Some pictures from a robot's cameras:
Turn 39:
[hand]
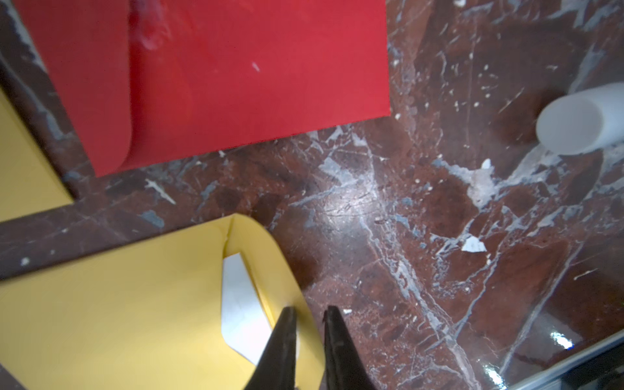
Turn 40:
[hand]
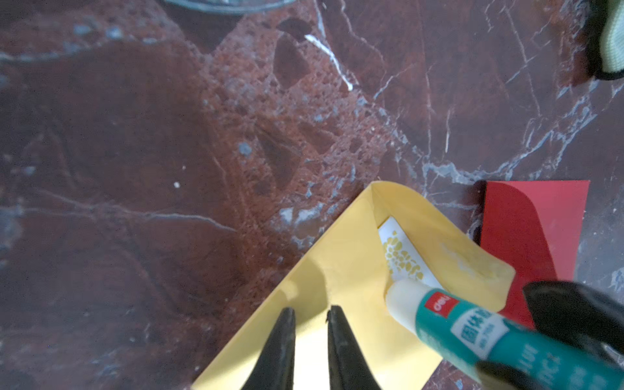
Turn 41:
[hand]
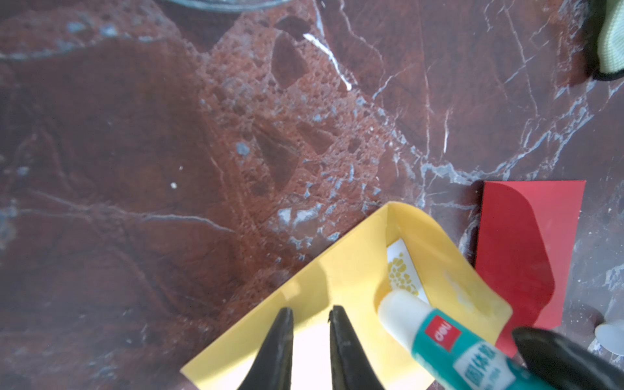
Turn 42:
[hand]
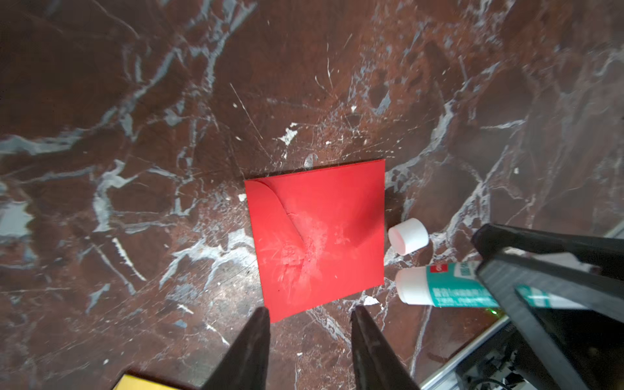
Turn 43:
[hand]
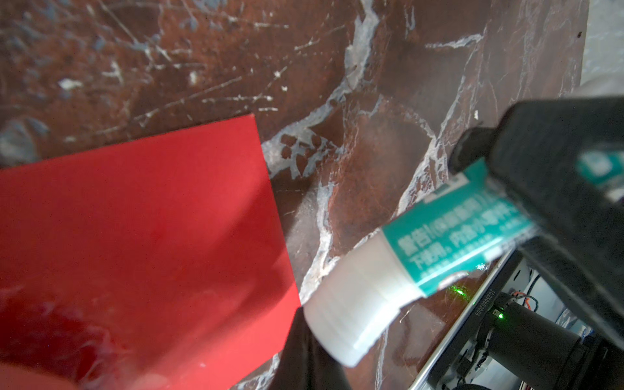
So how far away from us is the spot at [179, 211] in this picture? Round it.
Approx. 3 in.

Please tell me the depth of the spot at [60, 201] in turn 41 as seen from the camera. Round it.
Approx. 3 in.

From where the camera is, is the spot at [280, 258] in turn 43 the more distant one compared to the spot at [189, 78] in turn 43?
Yes.

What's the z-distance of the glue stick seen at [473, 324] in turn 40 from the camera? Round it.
Approx. 3 in.

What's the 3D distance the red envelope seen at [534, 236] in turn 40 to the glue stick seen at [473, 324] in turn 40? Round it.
Approx. 3 in.

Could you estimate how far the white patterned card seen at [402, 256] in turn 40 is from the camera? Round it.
Approx. 4 in.

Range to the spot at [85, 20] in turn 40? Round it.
Approx. 3 in.

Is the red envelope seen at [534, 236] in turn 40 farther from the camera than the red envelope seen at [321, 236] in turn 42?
No.

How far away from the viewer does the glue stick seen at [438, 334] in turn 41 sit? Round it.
Approx. 4 in.

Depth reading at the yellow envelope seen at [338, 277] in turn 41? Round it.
Approx. 4 in.

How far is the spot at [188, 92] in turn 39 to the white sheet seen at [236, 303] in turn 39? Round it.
Approx. 3 in.

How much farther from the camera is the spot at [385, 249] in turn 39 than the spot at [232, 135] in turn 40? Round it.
1 in.

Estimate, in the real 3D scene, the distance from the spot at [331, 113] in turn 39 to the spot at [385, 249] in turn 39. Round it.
Approx. 3 in.

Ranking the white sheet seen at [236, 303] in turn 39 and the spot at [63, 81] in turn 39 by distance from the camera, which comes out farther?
The white sheet seen at [236, 303] in turn 39.

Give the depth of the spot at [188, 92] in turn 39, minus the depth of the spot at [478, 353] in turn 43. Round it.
-7 in.

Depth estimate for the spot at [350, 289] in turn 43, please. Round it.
Approx. 3 in.

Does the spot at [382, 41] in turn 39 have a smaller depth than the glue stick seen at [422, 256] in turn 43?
No.

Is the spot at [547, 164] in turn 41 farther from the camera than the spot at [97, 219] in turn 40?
Yes.

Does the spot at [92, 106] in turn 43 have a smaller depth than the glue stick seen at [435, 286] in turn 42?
Yes.

